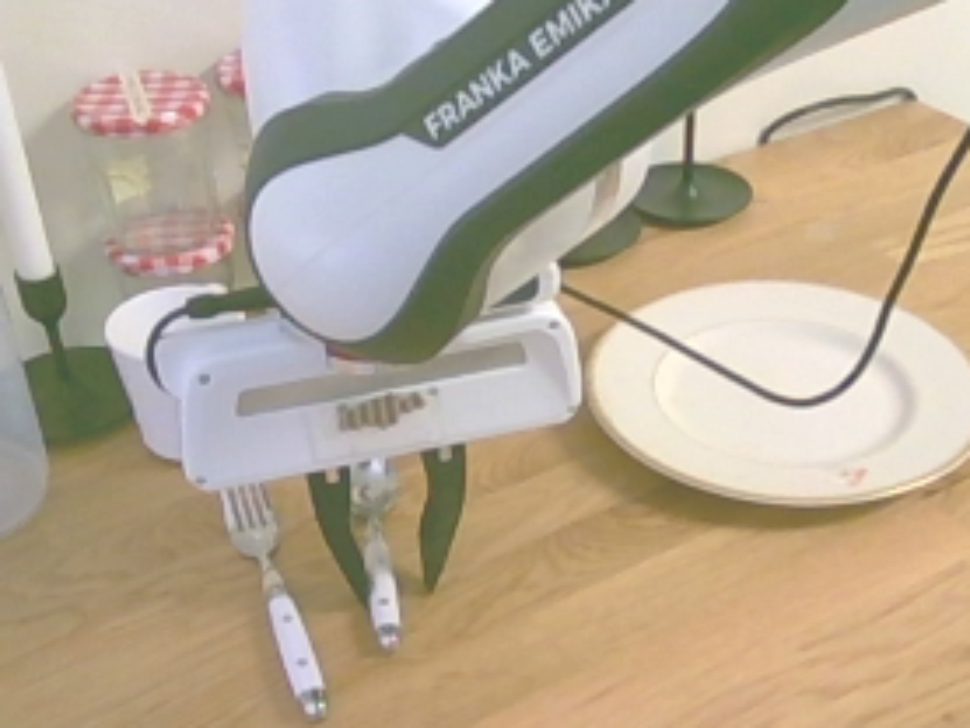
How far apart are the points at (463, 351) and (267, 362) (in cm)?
9.4
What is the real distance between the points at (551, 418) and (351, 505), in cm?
11.1
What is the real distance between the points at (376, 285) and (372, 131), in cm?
5.1
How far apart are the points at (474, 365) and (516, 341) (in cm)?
2.4
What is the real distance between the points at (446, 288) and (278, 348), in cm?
19.3
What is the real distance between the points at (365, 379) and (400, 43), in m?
0.17
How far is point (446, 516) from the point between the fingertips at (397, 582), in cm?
5.5
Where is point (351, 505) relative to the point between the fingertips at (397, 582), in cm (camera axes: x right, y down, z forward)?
-1.8, -4.4, -5.0
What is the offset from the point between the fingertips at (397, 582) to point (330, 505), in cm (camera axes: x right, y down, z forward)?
-2.8, -4.4, -5.4
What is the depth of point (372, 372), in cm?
65.8
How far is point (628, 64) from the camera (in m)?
0.40
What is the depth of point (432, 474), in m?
0.71
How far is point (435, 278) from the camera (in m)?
0.46
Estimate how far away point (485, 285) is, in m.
0.48
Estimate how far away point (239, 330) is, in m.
0.64
